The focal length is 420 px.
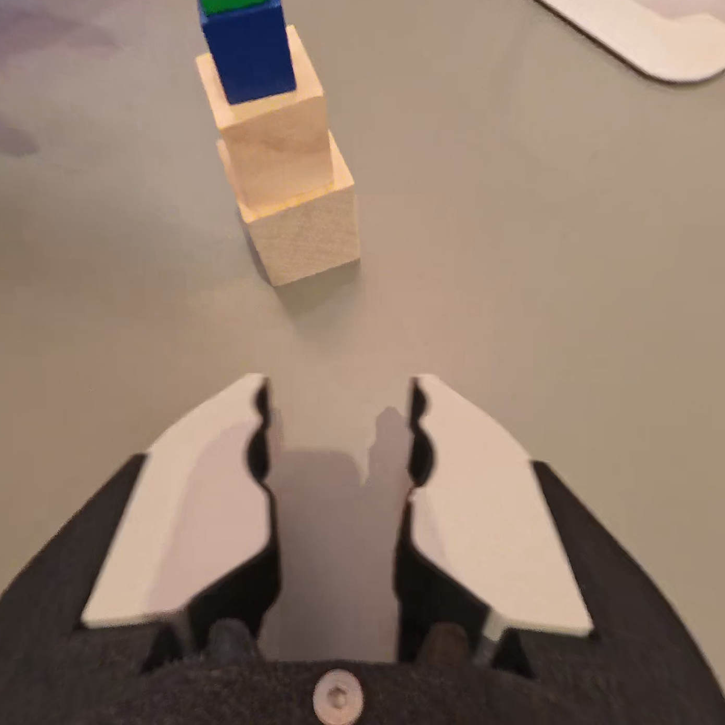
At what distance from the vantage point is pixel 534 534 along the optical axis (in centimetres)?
7.4

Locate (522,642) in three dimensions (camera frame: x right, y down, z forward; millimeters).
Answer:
(23, 40, 57)

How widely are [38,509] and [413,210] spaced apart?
24.8cm

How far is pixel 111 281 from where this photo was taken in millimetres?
238

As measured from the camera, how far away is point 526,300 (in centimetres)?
22.2

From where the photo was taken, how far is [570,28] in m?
0.298

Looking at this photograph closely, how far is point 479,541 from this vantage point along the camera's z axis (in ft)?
0.234

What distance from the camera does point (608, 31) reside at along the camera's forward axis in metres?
0.289

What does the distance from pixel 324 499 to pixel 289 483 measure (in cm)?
1.8

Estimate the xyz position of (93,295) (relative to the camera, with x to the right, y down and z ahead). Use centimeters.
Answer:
(-15.3, -3.6, 23.5)

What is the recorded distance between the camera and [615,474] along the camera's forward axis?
185 mm

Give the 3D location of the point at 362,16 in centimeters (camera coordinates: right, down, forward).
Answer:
(-0.2, -23.1, 31.5)

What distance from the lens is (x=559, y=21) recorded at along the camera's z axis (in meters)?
0.302

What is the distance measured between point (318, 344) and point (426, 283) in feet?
0.215

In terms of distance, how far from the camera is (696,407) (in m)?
0.196
